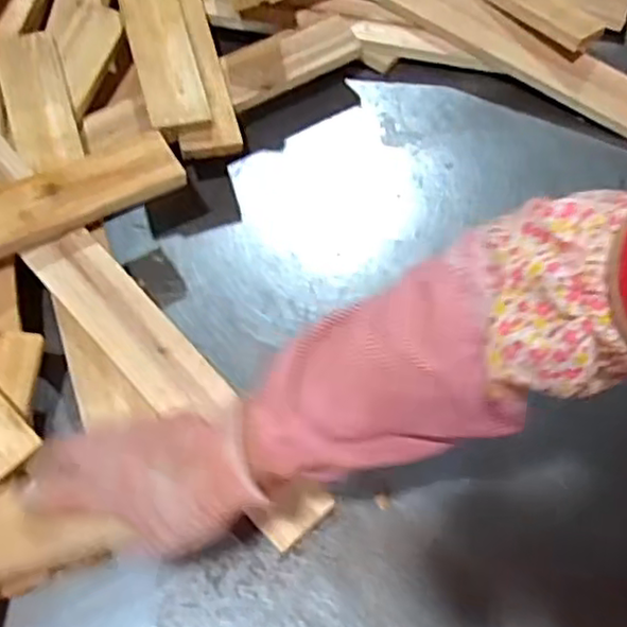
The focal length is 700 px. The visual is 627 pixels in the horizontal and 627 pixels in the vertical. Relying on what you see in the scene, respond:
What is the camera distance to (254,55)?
76.4 centimetres

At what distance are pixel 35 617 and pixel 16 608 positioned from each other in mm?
17

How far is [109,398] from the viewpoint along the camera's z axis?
1.896 feet

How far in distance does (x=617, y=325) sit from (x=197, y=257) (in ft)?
1.52

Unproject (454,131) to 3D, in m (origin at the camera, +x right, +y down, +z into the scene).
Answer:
(0.154, -0.196, 0.789)

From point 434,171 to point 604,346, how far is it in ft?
1.54

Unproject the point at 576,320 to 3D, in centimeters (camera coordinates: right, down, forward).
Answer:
(12.0, 0.5, 32.0)

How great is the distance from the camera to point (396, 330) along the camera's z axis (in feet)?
1.28

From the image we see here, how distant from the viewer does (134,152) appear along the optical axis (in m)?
0.65

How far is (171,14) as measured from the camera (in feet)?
2.42

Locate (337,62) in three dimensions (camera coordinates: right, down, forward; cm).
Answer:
(2.6, -26.5, 77.6)

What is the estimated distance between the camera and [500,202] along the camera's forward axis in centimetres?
74.5

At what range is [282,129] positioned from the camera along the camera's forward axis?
0.78 m

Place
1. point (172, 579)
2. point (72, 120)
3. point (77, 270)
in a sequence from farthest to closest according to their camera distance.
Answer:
point (72, 120) > point (77, 270) > point (172, 579)

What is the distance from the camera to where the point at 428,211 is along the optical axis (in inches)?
28.90

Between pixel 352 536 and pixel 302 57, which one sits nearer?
pixel 352 536

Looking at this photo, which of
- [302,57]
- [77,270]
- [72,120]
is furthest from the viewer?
[302,57]

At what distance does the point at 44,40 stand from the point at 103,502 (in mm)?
483

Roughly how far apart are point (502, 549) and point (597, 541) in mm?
75

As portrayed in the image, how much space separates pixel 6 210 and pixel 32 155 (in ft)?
0.27

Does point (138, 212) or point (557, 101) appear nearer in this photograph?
point (138, 212)

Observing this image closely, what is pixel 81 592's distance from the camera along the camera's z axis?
20.54 inches

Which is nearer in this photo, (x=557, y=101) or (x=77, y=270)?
(x=77, y=270)
